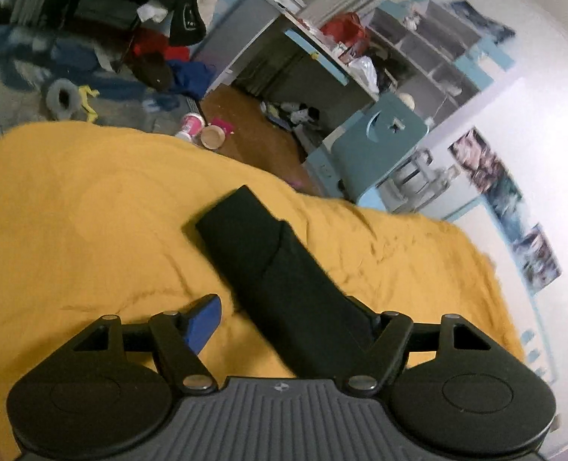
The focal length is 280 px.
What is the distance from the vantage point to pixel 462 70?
5.542 feet

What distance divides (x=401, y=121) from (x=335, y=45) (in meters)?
1.500

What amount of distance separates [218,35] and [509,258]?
284.2cm

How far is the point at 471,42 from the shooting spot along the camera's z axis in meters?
1.621

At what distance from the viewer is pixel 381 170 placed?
114.2 centimetres

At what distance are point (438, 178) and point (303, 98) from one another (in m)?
1.420

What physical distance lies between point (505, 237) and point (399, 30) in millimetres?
2084

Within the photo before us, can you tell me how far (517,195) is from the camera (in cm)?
163.9

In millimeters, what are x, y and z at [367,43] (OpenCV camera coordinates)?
(848, -1906, 2341)

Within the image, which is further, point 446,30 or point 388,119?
point 446,30

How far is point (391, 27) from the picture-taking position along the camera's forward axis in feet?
6.885

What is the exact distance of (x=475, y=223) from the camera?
72.19 inches

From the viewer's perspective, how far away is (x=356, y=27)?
2079 mm

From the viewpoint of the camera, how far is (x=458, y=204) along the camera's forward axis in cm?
194.0

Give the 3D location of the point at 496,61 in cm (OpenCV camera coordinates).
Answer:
(172.1, -139.1, 149.8)

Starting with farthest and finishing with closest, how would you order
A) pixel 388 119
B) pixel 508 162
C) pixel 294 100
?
pixel 294 100
pixel 508 162
pixel 388 119

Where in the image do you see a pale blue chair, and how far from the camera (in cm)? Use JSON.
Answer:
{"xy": [376, 148], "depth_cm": 117.7}
